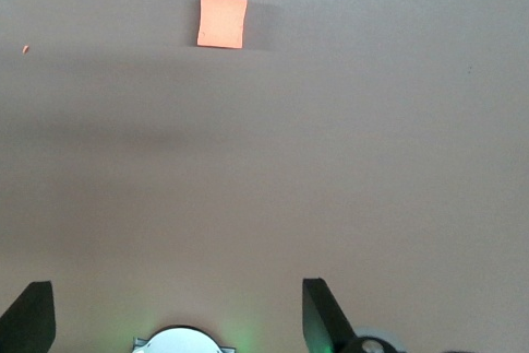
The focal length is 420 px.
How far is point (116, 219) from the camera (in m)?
0.712
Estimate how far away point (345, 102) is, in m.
0.628
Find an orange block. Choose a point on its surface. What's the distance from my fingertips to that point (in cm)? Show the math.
Where the fingertips would meet: pixel (178, 285), depth ≈ 16.4 cm
Orange block: pixel (221, 12), depth ≈ 54.5 cm
Ahead = object depth − fingertip depth = 54.5 − 16.4 = 38.1 cm
Right of the fingertips ≈ 3.0 cm
Down from the fingertips ≈ -21.3 cm
Total distance = √(ahead² + right² + down²) = √(38.1² + 3.0² + (-21.3)²) = 43.8 cm
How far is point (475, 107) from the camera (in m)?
0.617
